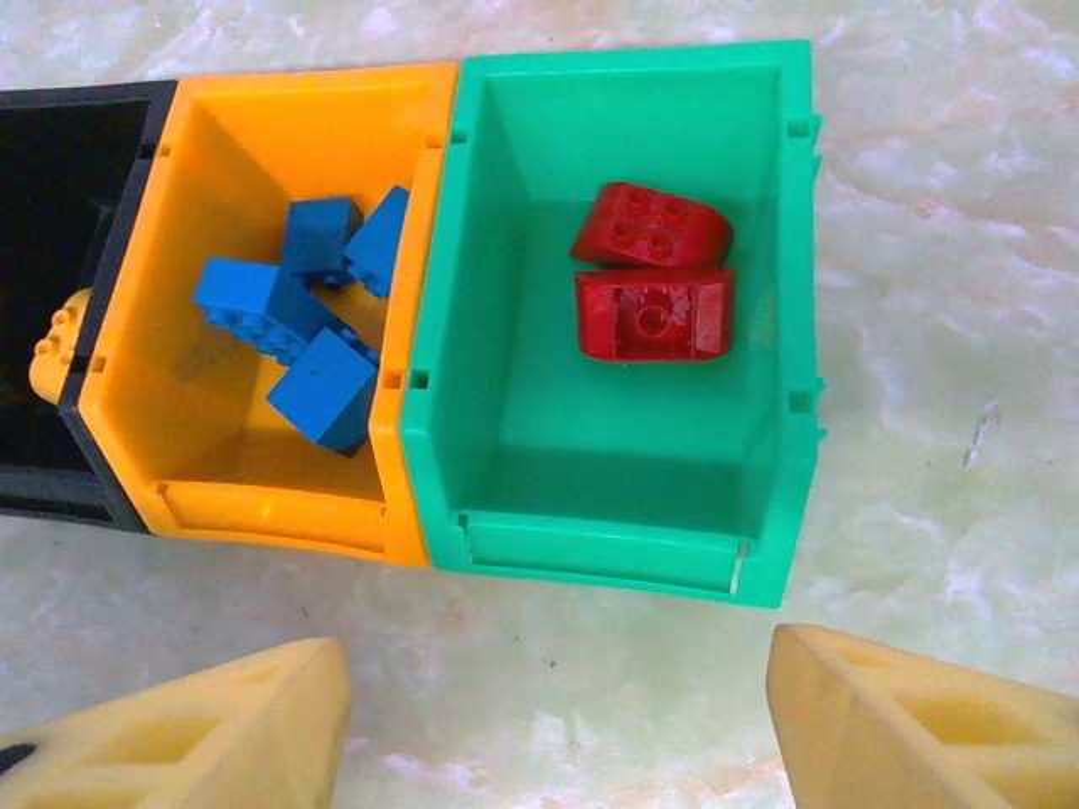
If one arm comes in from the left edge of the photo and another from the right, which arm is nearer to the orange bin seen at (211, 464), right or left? left
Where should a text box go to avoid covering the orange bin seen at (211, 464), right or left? right
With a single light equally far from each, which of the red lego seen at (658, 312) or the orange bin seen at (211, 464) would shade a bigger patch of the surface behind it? the orange bin
